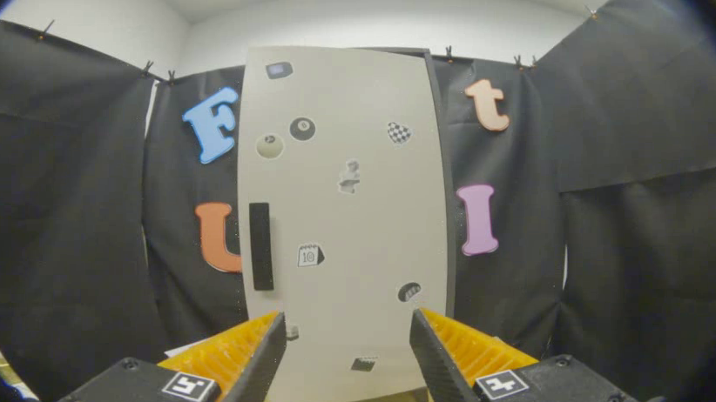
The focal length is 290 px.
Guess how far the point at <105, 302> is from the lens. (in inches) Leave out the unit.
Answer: 27.0
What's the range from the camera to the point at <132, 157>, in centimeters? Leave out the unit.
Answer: 92.4
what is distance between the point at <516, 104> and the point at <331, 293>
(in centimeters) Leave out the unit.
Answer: 120.2
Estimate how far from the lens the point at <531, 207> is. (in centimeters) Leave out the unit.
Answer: 103.7
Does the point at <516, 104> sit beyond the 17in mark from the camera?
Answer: yes
